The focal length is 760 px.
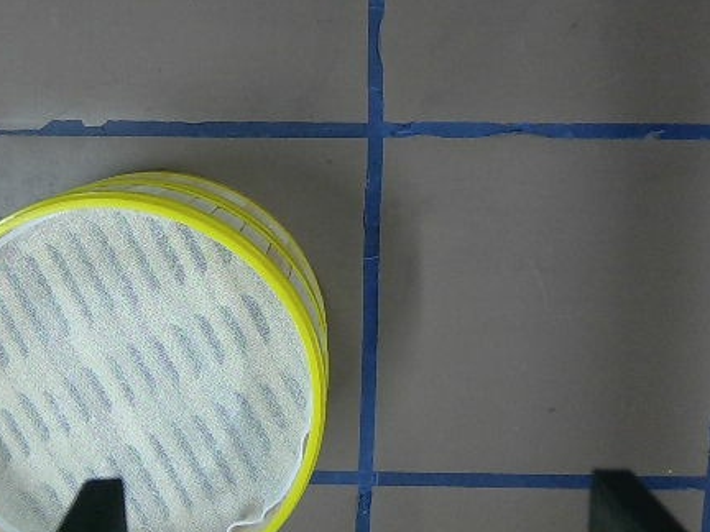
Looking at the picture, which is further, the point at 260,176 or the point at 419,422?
the point at 419,422

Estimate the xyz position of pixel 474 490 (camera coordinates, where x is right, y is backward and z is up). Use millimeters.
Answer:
(81, -542, -153)

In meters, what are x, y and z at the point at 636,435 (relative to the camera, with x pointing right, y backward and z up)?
(0.189, -0.539, -0.114)

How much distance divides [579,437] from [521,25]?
276mm

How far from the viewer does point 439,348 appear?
0.520 metres

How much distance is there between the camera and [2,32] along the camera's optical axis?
463 millimetres

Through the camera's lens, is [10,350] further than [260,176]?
No

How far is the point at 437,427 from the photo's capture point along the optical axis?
53.1 centimetres

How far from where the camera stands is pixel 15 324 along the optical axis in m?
0.410

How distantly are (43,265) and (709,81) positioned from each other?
1.369ft

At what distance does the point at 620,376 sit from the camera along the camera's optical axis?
530mm

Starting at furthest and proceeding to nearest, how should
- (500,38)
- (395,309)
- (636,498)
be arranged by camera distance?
1. (395,309)
2. (500,38)
3. (636,498)

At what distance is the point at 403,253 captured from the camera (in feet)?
1.657

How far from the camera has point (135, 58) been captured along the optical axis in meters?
0.471

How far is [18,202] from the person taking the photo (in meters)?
0.487

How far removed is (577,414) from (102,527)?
1.478 ft

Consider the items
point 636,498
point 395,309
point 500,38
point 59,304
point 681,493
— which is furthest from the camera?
point 681,493

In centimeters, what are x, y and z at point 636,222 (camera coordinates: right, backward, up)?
(18.1, -50.8, 2.9)

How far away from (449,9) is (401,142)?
8.8 centimetres

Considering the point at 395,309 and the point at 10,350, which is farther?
the point at 395,309

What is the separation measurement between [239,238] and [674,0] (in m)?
0.315

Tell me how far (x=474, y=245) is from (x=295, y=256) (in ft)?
0.424

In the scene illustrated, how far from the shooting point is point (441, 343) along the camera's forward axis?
1.703 feet
